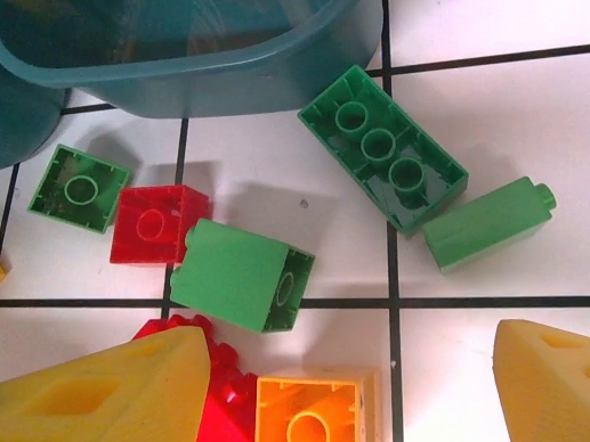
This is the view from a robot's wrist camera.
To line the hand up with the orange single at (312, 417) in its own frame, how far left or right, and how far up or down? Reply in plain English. Go 1.0 centimetres to the left and 5.2 centimetres down.
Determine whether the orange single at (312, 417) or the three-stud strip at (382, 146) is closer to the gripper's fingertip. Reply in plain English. the orange single
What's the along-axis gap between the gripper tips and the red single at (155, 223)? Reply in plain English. 9.1 centimetres or so.
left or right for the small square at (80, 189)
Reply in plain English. The small square at (80, 189)? left.
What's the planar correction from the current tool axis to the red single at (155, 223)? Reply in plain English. Aligning the claw with the red single at (155, 223) in gripper coordinates takes 7.8 centimetres to the left and 2.6 centimetres down.
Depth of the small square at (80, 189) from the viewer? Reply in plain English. 20.2 centimetres or so.
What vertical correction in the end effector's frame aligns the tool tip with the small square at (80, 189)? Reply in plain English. The up/down move of the end effector in its own frame that lines it up with the small square at (80, 189) is 2.1 centimetres down.
